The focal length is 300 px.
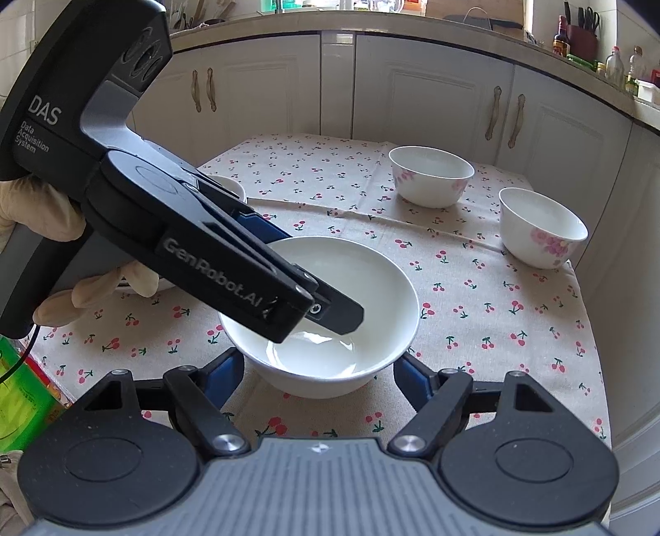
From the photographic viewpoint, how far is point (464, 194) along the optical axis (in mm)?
392

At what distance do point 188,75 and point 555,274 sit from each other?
1.03 meters

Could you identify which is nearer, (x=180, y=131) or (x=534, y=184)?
(x=534, y=184)

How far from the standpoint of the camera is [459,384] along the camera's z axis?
8.6 cm

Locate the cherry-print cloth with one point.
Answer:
(474,313)

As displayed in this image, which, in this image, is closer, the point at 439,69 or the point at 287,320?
the point at 287,320

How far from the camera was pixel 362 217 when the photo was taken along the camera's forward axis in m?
0.33

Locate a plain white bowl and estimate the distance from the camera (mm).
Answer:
(327,361), 169 mm

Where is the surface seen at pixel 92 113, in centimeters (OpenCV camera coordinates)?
(-8.1, -6.0, 7.4)

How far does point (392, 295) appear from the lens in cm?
16.8

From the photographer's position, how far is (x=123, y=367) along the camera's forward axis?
7.53 inches

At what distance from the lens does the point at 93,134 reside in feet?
0.24

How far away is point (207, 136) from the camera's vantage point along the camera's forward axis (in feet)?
2.87

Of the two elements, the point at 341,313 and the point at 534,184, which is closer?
the point at 341,313

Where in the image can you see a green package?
(21, 396)

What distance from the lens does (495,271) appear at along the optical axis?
26.7 centimetres

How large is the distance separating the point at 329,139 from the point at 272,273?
54.7 centimetres

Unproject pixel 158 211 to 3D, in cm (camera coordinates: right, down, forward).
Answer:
(-4.3, -1.9, 7.2)

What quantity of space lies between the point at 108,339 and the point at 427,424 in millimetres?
250

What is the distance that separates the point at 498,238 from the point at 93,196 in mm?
365
